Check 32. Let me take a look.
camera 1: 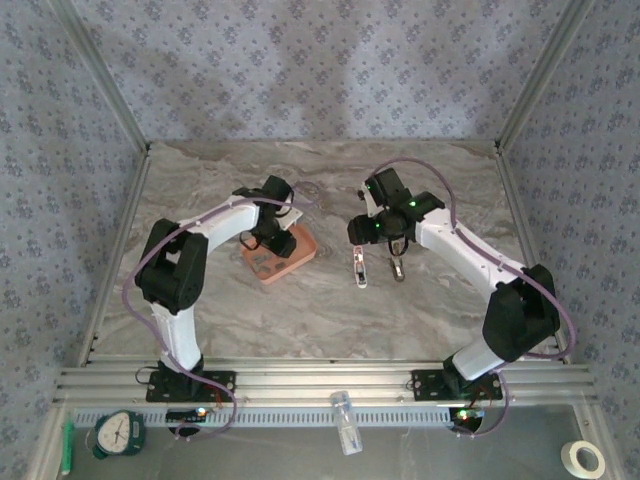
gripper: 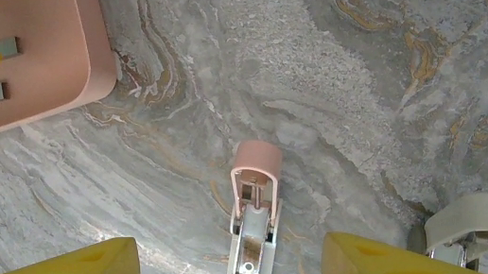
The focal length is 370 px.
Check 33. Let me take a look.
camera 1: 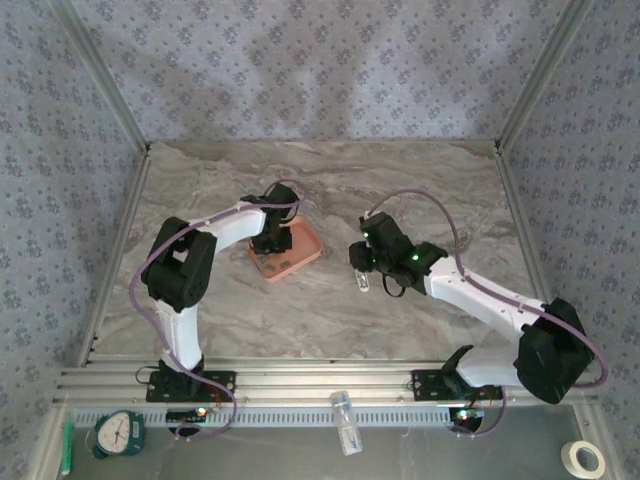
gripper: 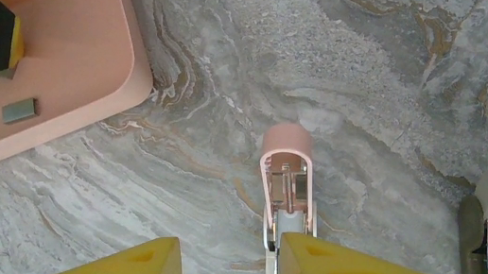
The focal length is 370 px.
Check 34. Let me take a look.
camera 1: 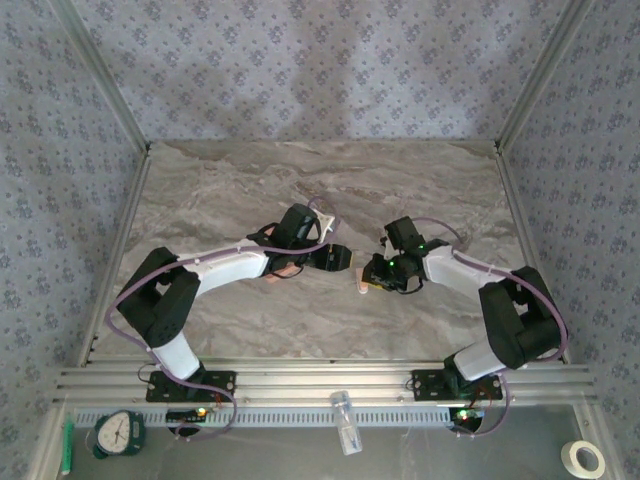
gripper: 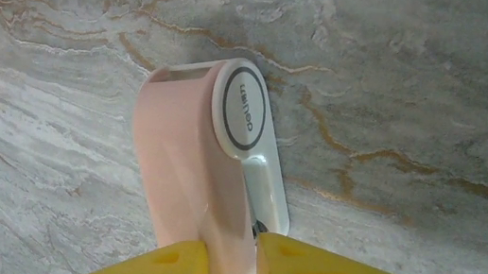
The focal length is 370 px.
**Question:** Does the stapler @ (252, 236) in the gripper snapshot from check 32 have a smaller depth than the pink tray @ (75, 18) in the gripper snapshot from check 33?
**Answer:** yes

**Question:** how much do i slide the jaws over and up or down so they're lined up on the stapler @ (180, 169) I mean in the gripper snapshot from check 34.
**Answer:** 0 inches to the left, then 1 inch up

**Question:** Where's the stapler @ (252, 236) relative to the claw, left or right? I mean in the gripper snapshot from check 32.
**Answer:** right

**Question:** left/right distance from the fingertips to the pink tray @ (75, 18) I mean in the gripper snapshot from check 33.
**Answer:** 4 inches to the left

